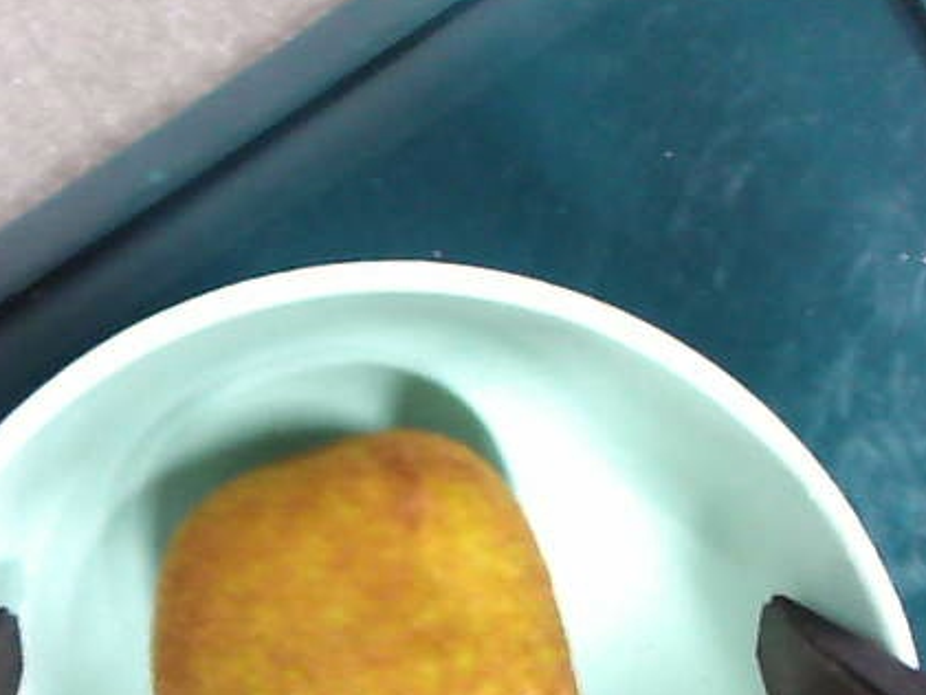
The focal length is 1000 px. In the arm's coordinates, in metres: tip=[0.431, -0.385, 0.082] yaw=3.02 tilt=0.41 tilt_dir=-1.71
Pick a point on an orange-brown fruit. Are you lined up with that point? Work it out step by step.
Orange-brown fruit: pixel (366, 687)
Spot straight below the gripper: (403, 629)
Offset right in the image ≈ -0.005 m
Offset up in the image ≈ -0.007 m
Image right, in the arm's axes = (cos(yaw), sin(yaw)) = (cos(3.02), sin(3.02)) = (-0.993, 0.121)
Image up, in the arm's axes = (-sin(yaw), cos(yaw)) = (-0.121, -0.993)
Move = offset right × image right + offset up × image up = -0.005 × (-0.993, 0.121) + (-0.007) × (-0.121, -0.993) = (0.006, 0.006) m
New position = tip + move = (0.431, -0.385) + (0.006, 0.006) = (0.437, -0.379) m
Length of the move = √(0.006² + 0.006²) = 0.008 m
Lined up (within 0.02 m)? 0.008 < 0.02, so yes
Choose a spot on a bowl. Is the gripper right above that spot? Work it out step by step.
Bowl: pixel (665, 456)
Spot straight below the gripper: (403, 629)
Offset right in the image ≈ 0.039 m
Offset up in the image ≈ 0.021 m
Image right, in the arm's axes = (cos(yaw), sin(yaw)) = (cos(3.02), sin(3.02)) = (-0.993, 0.121)
Image up, in the arm's axes = (-sin(yaw), cos(yaw)) = (-0.121, -0.993)
Move = offset right × image right + offset up × image up = 0.039 × (-0.993, 0.121) + 0.021 × (-0.121, -0.993) = (-0.041, -0.016) m
New position = tip + move = (0.431, -0.385) + (-0.041, -0.016) = (0.390, -0.401) m
Length of the move = √((-0.041)² + (-0.016)²) = 0.044 m
Lined up (within 0.02 m)? 0.044 ≥ 0.02, so no
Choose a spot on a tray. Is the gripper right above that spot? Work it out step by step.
Tray: pixel (733, 148)
Spot straight below the gripper: (403, 629)
Offset right in the image ≈ 0.058 m
Offset up in the image ≈ 0.073 m
Image right, in the arm's axes = (cos(yaw), sin(yaw)) = (cos(3.02), sin(3.02)) = (-0.993, 0.121)
Image up, in the arm's axes = (-sin(yaw), cos(yaw)) = (-0.121, -0.993)
Move = offset right × image right + offset up × image up = 0.058 × (-0.993, 0.121) + 0.073 × (-0.121, -0.993) = (-0.066, -0.065) m
New position = tip + move = (0.431, -0.385) + (-0.066, -0.065) = (0.365, -0.450) m
Length of the move = √((-0.066)² + (-0.065)²) = 0.093 m
Lined up (within 0.02 m)? 0.093 ≥ 0.02, so no
